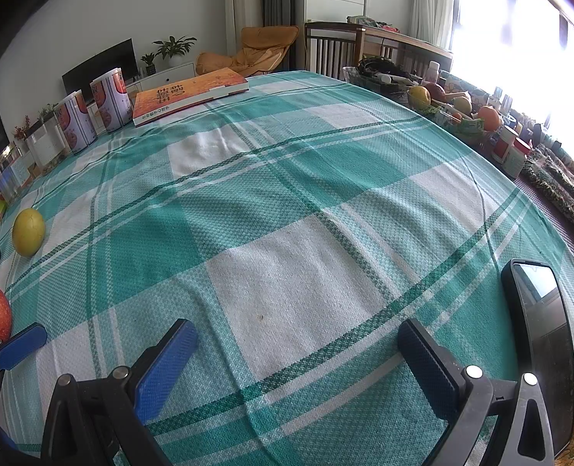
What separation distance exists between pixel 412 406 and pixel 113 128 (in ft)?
1.749

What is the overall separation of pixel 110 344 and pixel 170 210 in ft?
0.347

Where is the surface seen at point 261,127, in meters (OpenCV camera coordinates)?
(-0.029, -0.119, 0.247)

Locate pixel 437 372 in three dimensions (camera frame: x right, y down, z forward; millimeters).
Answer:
(54, 49, 61)

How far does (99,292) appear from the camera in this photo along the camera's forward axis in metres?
0.121

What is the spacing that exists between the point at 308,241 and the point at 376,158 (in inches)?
4.65

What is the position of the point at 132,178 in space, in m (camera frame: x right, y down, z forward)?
(-0.159, -0.059, 0.203)

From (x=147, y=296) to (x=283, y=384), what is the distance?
0.092 m

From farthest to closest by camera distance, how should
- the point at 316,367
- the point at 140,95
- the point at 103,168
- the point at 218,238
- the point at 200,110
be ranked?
the point at 140,95
the point at 200,110
the point at 103,168
the point at 218,238
the point at 316,367

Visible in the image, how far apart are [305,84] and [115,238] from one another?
1.300 feet

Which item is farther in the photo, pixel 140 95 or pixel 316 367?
pixel 140 95

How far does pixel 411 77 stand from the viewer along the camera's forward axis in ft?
1.757

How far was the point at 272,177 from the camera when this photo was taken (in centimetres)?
18.6

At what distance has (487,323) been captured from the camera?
0.096 meters

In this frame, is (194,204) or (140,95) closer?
(194,204)

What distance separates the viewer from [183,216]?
0.160 metres

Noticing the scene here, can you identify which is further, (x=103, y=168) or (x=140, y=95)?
(x=140, y=95)

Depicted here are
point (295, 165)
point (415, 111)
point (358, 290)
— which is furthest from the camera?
point (415, 111)

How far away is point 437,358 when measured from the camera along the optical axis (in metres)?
0.065

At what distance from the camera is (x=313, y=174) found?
185 millimetres

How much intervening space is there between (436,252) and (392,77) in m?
0.617

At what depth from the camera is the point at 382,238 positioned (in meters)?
0.142

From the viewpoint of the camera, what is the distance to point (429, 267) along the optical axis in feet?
0.412
